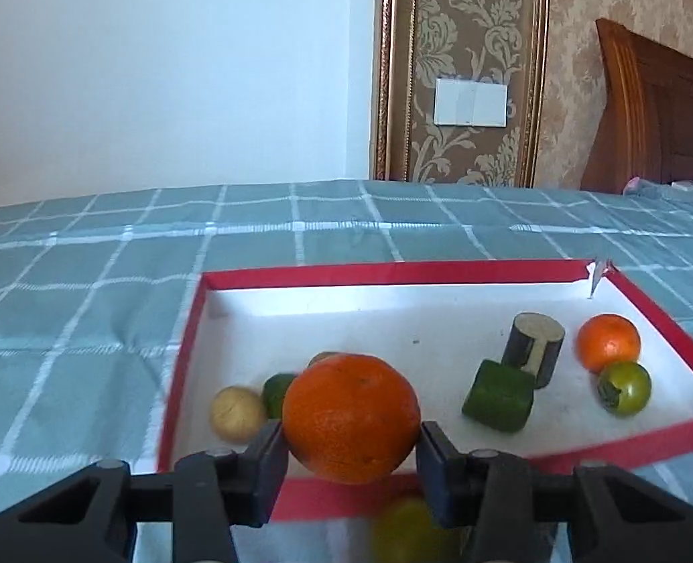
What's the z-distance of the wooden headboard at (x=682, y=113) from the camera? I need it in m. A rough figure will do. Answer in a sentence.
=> The estimated depth of the wooden headboard at (x=682, y=113) from the camera is 1.12 meters.
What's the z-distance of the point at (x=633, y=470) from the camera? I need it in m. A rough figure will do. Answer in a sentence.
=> The estimated depth of the point at (x=633, y=470) from the camera is 0.22 meters.
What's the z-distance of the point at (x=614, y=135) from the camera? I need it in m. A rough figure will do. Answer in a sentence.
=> The estimated depth of the point at (x=614, y=135) from the camera is 1.04 meters.
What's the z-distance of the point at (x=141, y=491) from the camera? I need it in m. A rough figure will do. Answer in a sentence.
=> The estimated depth of the point at (x=141, y=491) from the camera is 0.09 meters.
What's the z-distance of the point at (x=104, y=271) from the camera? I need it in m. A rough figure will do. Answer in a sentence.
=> The estimated depth of the point at (x=104, y=271) from the camera is 0.41 meters.
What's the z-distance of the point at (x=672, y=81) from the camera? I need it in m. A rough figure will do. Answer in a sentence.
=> The estimated depth of the point at (x=672, y=81) from the camera is 1.09 meters.
